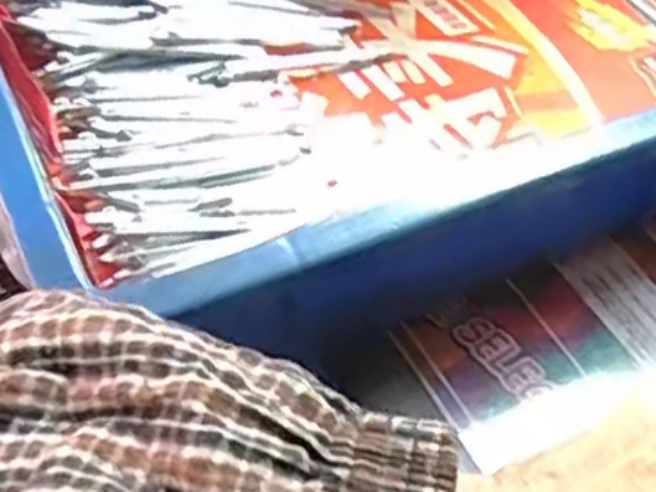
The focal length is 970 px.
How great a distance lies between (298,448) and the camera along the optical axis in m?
0.208

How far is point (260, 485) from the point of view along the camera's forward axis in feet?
0.651

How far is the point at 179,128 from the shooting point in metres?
0.409

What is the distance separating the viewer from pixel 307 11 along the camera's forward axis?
0.462m

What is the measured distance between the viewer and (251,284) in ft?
0.907

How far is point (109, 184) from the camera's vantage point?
386 mm

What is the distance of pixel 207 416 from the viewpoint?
0.205m

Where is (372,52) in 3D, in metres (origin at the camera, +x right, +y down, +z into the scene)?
(0.021, -0.090, 0.453)

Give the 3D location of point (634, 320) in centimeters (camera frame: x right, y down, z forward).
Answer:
(11.7, 2.8, 36.0)

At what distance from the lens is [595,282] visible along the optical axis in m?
0.375

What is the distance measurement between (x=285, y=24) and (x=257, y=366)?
263 millimetres

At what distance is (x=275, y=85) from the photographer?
43.3cm

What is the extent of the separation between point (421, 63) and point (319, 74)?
4.9cm

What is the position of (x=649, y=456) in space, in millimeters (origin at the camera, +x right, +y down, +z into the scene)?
(69, 45, 202)
